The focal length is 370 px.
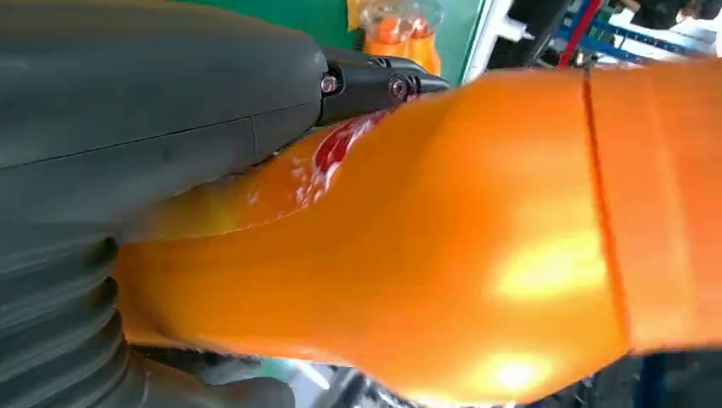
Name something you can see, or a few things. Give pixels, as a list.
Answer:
- grey palm (128, 84)

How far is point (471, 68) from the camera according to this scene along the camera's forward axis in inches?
34.23
